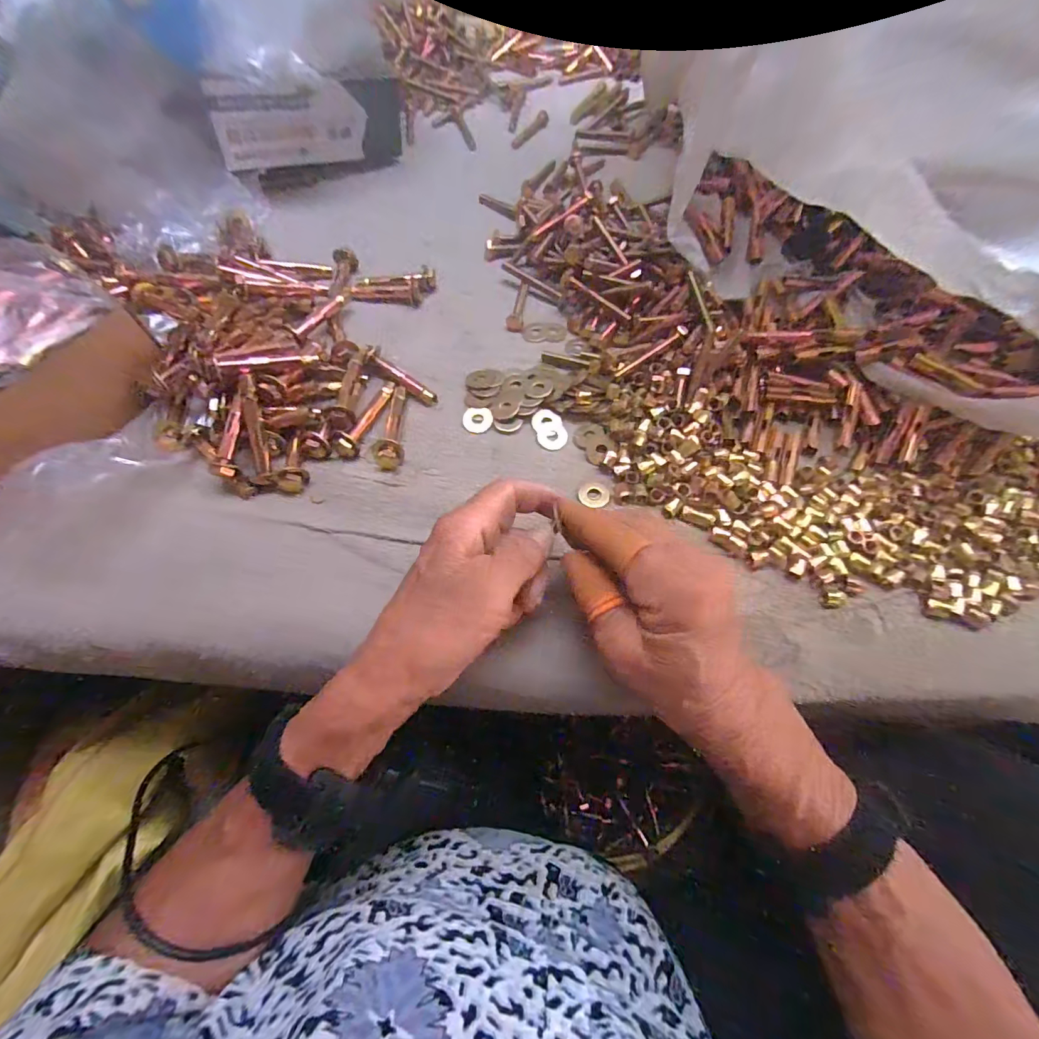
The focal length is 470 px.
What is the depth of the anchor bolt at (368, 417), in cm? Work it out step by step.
Edge pixels: (388, 384), (342, 459)
Physical size ≈ 6.0 cm
Apparent size = sqrt((388 - 342)^2 + (459 - 384)^2) = 88 px
Depth = focal length * physical size / apparent size = 470 * 6.0 / 88 = 32.0 cm
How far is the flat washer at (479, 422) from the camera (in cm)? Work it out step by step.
Edge pixels: (461, 421), (493, 421)
Physical size ≈ 2.3 cm
Apparent size = 493 - 461 = 32 px
Depth = focal length * physical size / apparent size = 470 * 2.3 / 32 = 33.8 cm
